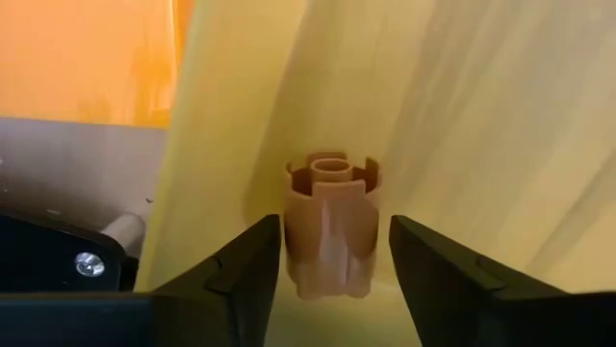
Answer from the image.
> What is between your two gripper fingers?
An orange-brown, notched cylindrical piece
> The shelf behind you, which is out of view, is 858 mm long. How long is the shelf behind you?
The shelf behind me is 858 mm long.
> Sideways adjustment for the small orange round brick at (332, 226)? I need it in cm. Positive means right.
-0.3
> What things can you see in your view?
An orange-brown plastic piece, black gripper fingers, a yellowish surface, an orange panel and a dark part with a screw
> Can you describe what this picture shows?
Two black gripper fingers are positioned on either side of a small orange-brown, notched cylindrical piece against a pale yellow surface.
